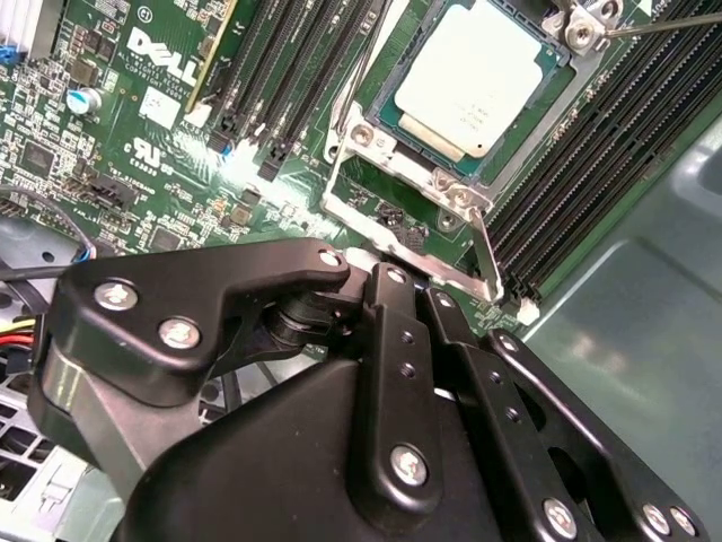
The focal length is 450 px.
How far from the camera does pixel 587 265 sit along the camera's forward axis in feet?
0.646

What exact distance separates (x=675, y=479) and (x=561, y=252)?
9.7 cm

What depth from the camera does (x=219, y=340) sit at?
75mm

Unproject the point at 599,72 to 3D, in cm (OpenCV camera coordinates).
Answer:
(8.9, -7.2, 16.4)

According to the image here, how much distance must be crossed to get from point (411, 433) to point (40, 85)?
0.615 ft

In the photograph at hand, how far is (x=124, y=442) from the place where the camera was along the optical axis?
6.3 cm

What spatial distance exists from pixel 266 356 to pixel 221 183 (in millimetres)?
100

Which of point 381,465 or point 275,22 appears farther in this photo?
point 275,22

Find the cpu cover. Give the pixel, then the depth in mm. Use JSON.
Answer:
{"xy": [524, 165], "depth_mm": 180}

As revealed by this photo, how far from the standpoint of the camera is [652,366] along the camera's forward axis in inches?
5.86

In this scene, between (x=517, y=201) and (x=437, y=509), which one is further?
(x=517, y=201)

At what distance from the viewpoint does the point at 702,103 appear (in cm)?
16.8

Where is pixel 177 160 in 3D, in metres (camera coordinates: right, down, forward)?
(-0.074, -0.043, 0.181)

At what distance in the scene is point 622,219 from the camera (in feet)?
0.623

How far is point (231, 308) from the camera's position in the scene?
91 mm

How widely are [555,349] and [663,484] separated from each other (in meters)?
0.103

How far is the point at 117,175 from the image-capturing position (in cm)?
18.3

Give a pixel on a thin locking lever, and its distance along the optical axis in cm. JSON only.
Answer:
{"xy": [489, 254], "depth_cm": 18.5}

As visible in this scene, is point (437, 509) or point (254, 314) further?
point (254, 314)
